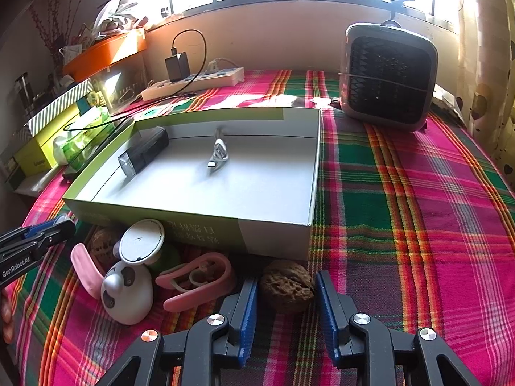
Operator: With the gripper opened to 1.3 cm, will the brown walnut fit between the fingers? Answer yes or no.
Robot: no
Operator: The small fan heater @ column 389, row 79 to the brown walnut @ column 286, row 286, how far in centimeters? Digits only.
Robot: 24.0
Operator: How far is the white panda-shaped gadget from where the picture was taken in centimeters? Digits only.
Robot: 10.3
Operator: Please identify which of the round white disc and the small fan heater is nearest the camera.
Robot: round white disc
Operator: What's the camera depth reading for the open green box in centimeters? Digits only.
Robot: 12.1
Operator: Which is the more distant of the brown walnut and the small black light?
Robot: small black light
